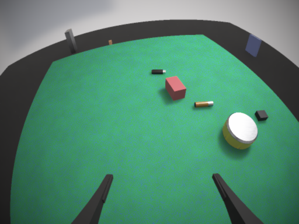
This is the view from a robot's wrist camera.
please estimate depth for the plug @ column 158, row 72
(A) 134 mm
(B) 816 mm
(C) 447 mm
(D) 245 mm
(C)
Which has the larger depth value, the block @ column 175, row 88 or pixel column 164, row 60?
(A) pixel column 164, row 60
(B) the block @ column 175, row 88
(A)
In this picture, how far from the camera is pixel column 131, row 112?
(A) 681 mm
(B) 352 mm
(B)
